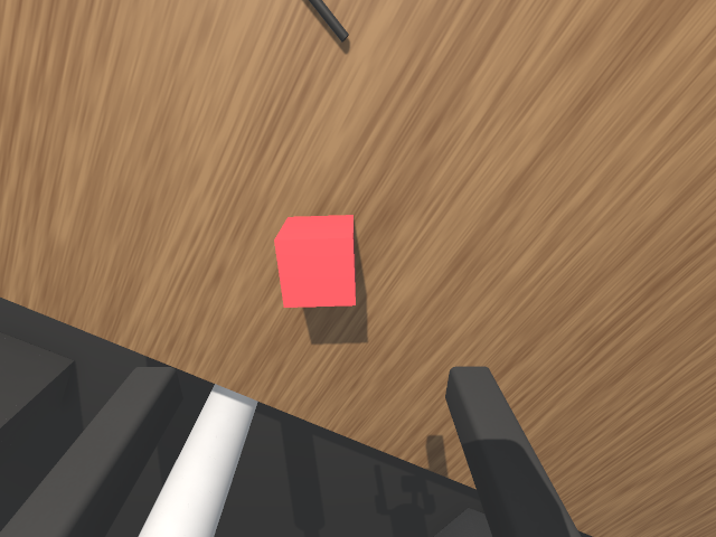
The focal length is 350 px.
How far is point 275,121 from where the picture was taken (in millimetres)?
208

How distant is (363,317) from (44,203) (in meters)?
0.230

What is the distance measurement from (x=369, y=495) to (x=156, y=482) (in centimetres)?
88.5

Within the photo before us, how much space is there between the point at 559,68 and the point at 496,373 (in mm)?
225

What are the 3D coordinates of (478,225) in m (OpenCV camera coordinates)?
(0.083, -0.030, 0.238)

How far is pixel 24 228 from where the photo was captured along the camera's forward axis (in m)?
0.236

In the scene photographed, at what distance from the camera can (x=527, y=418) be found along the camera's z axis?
0.318 m

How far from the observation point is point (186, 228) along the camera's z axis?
0.237 meters

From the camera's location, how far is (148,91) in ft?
0.659

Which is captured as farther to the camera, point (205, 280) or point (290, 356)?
point (290, 356)

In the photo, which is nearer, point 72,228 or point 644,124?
point 644,124

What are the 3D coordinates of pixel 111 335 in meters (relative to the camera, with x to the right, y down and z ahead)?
(-0.196, 0.053, 0.274)

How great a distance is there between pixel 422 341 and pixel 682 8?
0.827ft

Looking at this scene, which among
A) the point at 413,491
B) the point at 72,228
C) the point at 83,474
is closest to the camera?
the point at 83,474

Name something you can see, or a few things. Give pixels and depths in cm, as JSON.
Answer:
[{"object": "block", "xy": [317, 261], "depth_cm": 20.0}]

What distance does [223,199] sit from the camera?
0.228m

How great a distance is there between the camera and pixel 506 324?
27.3 centimetres

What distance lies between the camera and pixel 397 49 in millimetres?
193
